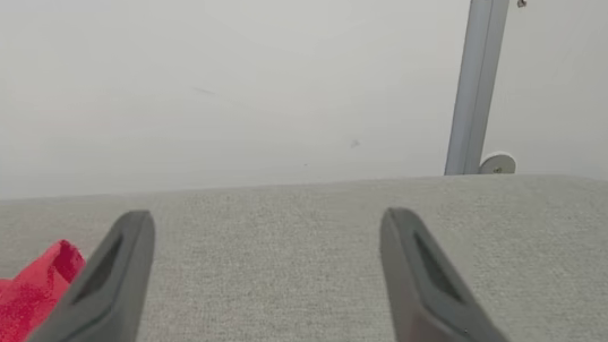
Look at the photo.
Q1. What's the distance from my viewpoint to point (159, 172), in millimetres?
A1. approximately 576 millimetres

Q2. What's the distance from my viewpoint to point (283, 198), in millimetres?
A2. approximately 410 millimetres

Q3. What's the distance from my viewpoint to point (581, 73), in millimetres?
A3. approximately 686 millimetres

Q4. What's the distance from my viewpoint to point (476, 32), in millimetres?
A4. approximately 621 millimetres

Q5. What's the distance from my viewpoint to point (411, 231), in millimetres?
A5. approximately 99 millimetres

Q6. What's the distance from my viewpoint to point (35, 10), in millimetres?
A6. approximately 485 millimetres

